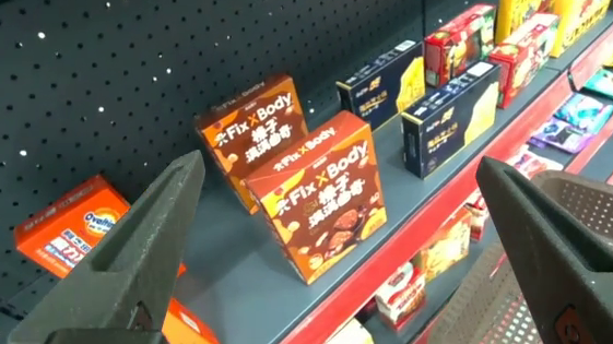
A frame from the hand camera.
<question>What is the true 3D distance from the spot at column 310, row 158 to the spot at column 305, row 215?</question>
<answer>2.6in</answer>
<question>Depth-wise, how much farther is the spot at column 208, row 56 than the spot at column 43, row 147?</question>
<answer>3.1in</answer>
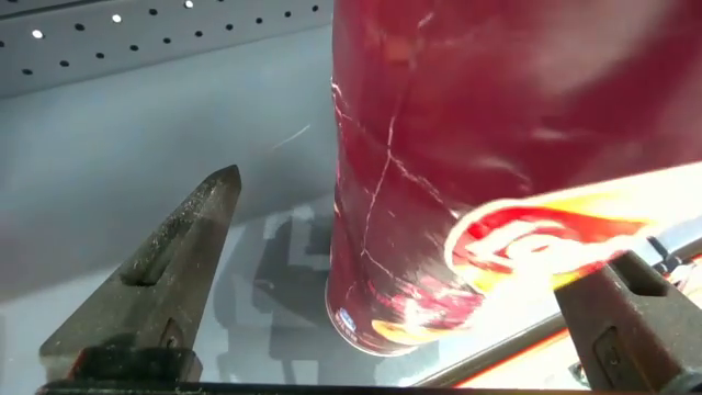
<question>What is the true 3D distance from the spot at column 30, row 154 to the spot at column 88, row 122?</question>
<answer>1.6in</answer>
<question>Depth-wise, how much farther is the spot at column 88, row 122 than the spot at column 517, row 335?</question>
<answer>2.2in</answer>
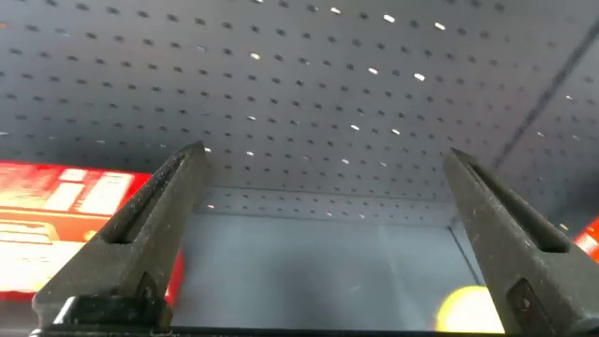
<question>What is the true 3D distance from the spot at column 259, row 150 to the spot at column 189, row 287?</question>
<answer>7.3in</answer>
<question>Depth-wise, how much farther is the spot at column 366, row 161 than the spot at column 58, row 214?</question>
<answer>6.4in</answer>
